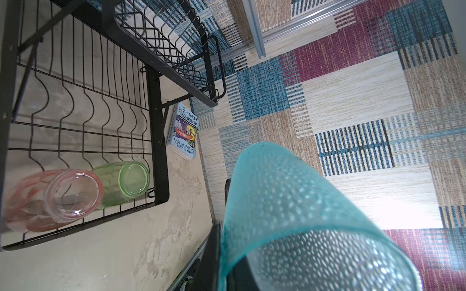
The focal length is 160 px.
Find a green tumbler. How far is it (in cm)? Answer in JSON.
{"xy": [123, 177], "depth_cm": 28.9}
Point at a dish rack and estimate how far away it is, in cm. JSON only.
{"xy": [88, 55], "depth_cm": 37.2}
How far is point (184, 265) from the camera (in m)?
0.53
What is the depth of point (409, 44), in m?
0.55
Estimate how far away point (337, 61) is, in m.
0.62
